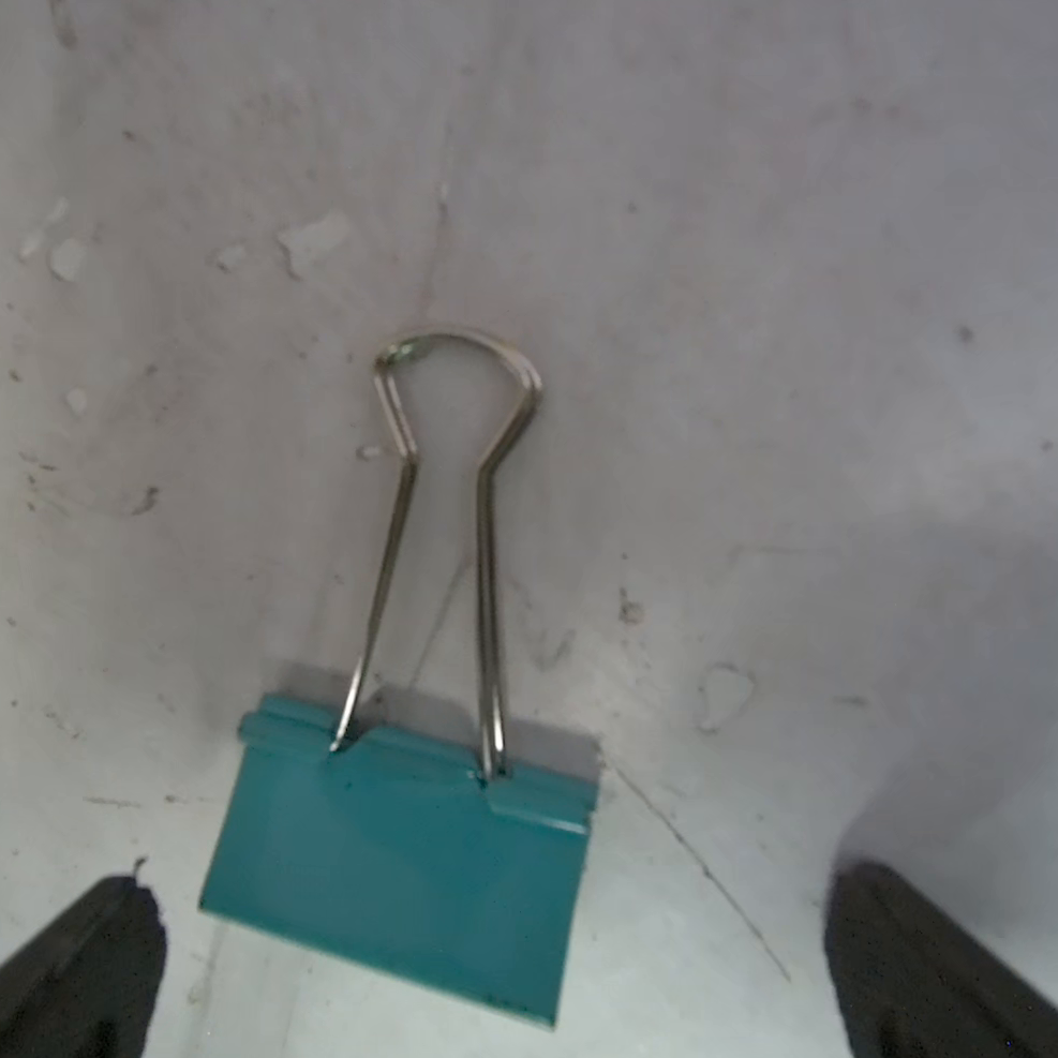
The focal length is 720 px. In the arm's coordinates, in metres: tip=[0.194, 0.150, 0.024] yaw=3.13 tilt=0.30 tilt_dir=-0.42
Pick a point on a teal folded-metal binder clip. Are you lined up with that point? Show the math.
Teal folded-metal binder clip: at (405, 863)
Where the gripper would land: (489, 910)
Gap right in the picture ≈ -0.012 m
Gap up in the picture ≈ 0.003 m
Picture right, in the arm's axes = (cos(yaw), sin(yaw)) = (cos(3.13), sin(3.13)) = (-1.000, 0.012)
Picture up, in the arm's axes = (-sin(yaw), cos(yaw)) = (-0.012, -1.000)
Move = gap right × picture right + gap up × picture up = -0.012 × (-1.000, 0.012) + 0.003 × (-0.012, -1.000) = (0.012, -0.003) m
Target = tip + move = (0.194, 0.150) + (0.012, -0.003) = (0.206, 0.147) m
Length of the move = √(0.012² + (-0.003)²) = 0.012 m
Lined up (within 0.02 m)? 0.012 < 0.02, so yes
